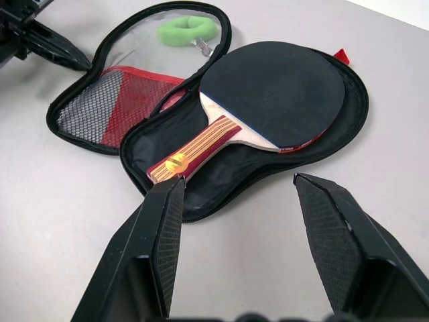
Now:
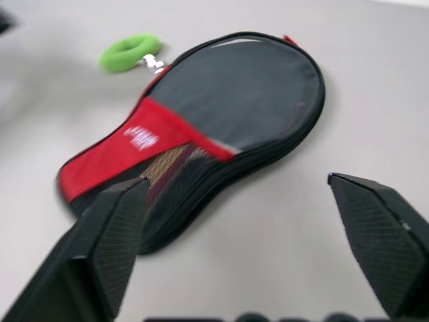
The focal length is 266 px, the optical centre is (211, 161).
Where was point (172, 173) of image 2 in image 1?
[214, 152]
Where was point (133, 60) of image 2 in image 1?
[187, 38]
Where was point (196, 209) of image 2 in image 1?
[231, 189]
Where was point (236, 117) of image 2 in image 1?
[280, 114]
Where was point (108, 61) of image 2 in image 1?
[164, 33]
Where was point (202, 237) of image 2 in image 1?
[232, 214]
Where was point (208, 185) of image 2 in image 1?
[246, 170]
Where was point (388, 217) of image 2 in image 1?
on the gripper
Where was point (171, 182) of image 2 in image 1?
[212, 160]
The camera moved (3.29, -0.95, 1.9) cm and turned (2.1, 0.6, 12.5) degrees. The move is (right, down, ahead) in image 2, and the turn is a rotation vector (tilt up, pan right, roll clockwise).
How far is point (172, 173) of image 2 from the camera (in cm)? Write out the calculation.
Same point in image 1: (214, 152)
Lens distortion: small
With the camera's turn undone = (214, 152) rotated by (-2.1, -0.6, -12.5) degrees = (210, 162)
Shift in x = 210 - 172 = 38 px
Pixels from centre = 210 - 211 = -1 px
Depth = (focal length * move right - pixels from centre * move ahead) / shift = (266 * 3.29 - (-1) * 1.9) / 38 = (875.14 - (-1.9)) / 38 = 877.04 / 38 = 23.1 cm
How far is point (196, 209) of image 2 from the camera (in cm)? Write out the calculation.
Same point in image 1: (231, 189)
Lens distortion: small
With the camera's turn undone = (231, 189) rotated by (-2.1, -0.6, -12.5) degrees = (235, 194)
Shift in x = 235 - 196 = 39 px
Pixels from centre = 235 - 211 = 24 px
Depth = (focal length * move right - pixels from centre * move ahead) / shift = (266 * 3.29 - 24 * 1.9) / 39 = (875.14 - 45.6) / 39 = 829.54 / 39 = 21.3 cm
